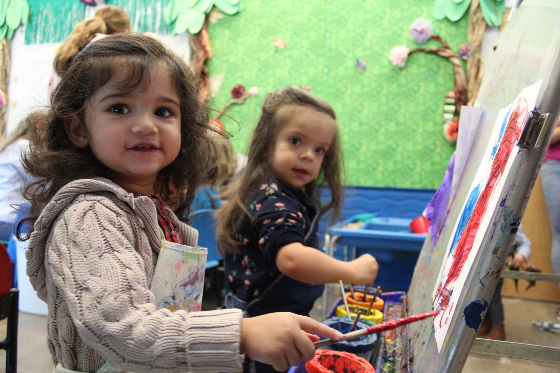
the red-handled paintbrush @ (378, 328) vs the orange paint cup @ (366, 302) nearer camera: The red-handled paintbrush
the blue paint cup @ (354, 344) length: 8.5 cm
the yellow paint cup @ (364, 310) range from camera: 95.7 cm
